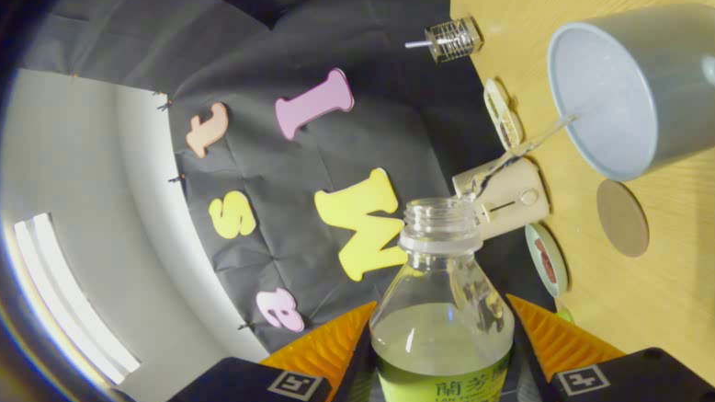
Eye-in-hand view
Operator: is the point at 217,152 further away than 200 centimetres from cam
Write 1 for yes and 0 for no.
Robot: 0
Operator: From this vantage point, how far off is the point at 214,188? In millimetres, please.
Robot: 1187
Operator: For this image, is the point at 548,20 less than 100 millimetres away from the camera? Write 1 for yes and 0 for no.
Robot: 0
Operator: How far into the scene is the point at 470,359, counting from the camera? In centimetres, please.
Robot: 9.1
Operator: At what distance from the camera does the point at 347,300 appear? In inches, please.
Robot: 41.9
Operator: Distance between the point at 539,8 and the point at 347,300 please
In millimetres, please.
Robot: 1114
